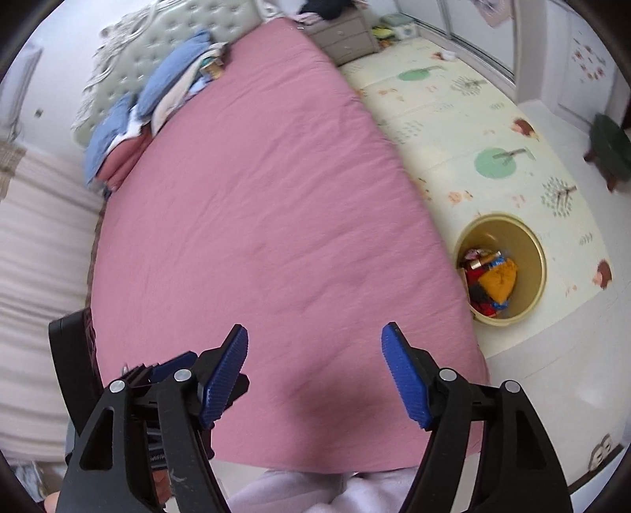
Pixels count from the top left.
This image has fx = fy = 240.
Could you tell me how far apart the point at (337, 307) and the point at (361, 208) really are (m)? No need to be exact. Format: JSON
=> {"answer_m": 0.17}
Can the camera see the cream play mat right now? Format: JSON
=> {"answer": true}
Given the pink bedsheet at pixel (256, 221) and the point at (327, 332), return the one farther from the camera. Format: JSON
=> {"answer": "pink bedsheet at pixel (256, 221)"}
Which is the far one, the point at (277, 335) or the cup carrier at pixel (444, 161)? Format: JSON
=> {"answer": null}
Along the viewing direction, how far away is the point at (445, 312) (m)? No need to be exact. Format: JSON
=> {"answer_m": 0.30}
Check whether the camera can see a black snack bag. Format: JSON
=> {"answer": false}
